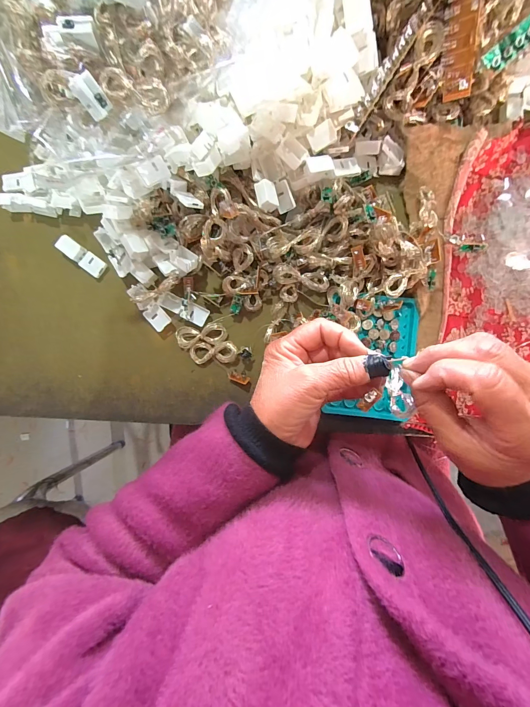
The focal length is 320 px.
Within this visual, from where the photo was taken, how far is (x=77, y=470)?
749mm

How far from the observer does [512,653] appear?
171mm

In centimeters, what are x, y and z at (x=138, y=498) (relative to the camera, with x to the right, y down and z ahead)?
(-10.4, 11.9, 26.0)

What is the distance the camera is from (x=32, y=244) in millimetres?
347

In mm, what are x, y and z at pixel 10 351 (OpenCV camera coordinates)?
(-280, -2, 348)

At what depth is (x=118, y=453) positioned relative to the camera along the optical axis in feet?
3.427

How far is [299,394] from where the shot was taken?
235 millimetres

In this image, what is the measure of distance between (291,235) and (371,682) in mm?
338

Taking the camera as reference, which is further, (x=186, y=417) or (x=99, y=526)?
(x=186, y=417)

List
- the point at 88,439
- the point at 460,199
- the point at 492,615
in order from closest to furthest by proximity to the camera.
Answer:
the point at 492,615 < the point at 460,199 < the point at 88,439

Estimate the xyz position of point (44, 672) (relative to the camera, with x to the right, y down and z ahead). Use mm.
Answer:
(-114, 164, 163)

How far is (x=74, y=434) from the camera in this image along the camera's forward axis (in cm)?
103.6

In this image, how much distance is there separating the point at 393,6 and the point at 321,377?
12.66 inches

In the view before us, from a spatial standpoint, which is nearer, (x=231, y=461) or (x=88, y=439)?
(x=231, y=461)

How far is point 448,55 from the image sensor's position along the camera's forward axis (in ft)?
0.901

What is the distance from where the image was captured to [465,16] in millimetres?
259

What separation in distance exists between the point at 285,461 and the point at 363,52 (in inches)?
14.13

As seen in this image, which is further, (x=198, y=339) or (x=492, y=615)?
(x=198, y=339)

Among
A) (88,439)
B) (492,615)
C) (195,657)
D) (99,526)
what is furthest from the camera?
(88,439)

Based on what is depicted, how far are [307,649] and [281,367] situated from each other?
0.556 feet

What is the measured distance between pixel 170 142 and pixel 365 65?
18.4 cm

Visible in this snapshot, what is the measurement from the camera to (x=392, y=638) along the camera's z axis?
0.177 metres

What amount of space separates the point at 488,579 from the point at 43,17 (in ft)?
1.774
